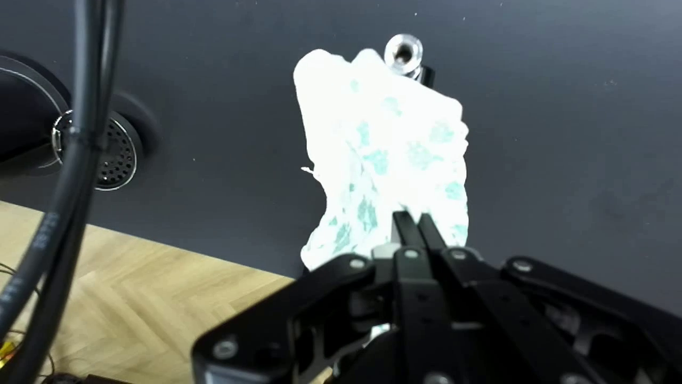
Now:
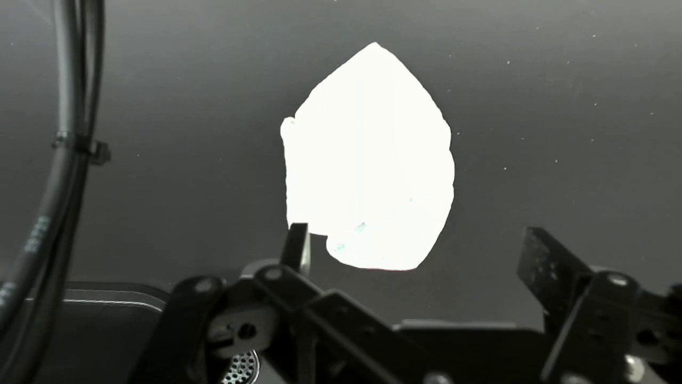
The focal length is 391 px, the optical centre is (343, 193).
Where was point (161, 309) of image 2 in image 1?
[38, 84]
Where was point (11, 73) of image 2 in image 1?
out of view
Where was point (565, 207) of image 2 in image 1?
[459, 71]
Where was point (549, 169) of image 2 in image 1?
[454, 27]
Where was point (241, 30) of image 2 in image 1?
out of view
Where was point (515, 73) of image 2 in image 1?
out of view
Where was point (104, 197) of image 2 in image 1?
out of view
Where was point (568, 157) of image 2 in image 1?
[473, 19]
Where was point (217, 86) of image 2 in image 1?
out of view
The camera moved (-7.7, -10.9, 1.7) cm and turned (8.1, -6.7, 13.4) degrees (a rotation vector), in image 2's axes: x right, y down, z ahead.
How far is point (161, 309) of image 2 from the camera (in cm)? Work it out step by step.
Match in image 1: (38, 84)
Lens distortion: small
With the camera's turn undone = (38, 84) rotated by (-8.1, 6.7, -13.4) degrees = (101, 208)
Parallax in y = 208 - 309 = -101 px
Pixels from centre = 208 - 193 = 15 px
Depth = (focal length * move down - pixels from centre * move ahead) / parallax = (391 * (-10.9) - 15 * 1.7) / (-101) = (-4261.9 - 25.5) / (-101) = -4287.4 / (-101) = 42.4 cm
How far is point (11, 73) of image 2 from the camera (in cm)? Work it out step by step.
Match in image 1: out of view, so can't triangulate
Depth ~ 37.6 cm
